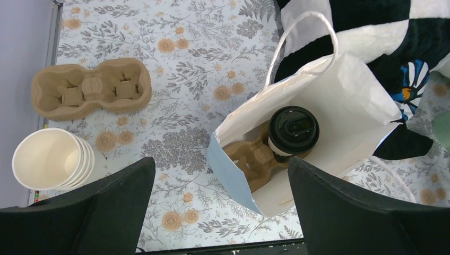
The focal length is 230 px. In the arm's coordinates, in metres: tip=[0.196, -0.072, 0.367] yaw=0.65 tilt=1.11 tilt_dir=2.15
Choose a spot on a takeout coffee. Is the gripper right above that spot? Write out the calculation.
Takeout coffee: at (293, 123)
Where the gripper would land: (202, 176)
Offset right in the image ≈ 0.150 m
Offset up in the image ≈ 0.087 m
Image right, in the arm's axes = (cos(yaw), sin(yaw)) = (cos(0.65), sin(0.65)) = (0.796, 0.605)
Image up, in the arm's axes = (-sin(yaw), cos(yaw)) = (-0.605, 0.796)
Move = offset right × image right + offset up × image up = 0.150 × (0.796, 0.605) + 0.087 × (-0.605, 0.796) = (0.067, 0.160) m
Goal = tip + move = (0.196, -0.072) + (0.067, 0.160) = (0.263, 0.088) m
Length of the move = √(0.067² + 0.160²) = 0.173 m
Lined up (within 0.02 m)? 0.173 ≥ 0.02, so no
